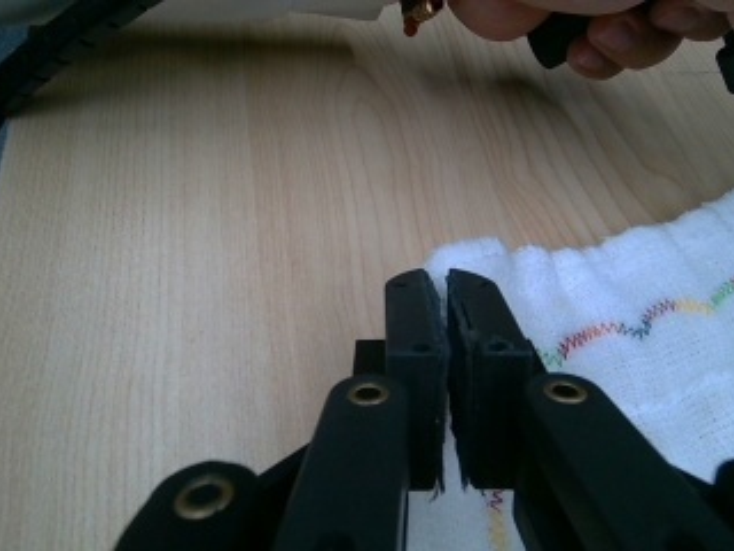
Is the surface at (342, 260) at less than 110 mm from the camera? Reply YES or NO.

NO

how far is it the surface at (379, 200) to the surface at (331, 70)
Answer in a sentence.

I'd say 74 mm.

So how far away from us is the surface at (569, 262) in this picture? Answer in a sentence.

It's 161 mm away.

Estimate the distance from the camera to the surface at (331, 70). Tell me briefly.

About 221 mm from the camera.

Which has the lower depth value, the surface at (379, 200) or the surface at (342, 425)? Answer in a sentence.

The closer one is the surface at (342, 425).

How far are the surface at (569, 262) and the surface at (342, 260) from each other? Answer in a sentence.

That's roughly 76 mm.

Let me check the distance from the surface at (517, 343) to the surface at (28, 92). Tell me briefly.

roughly 199 mm

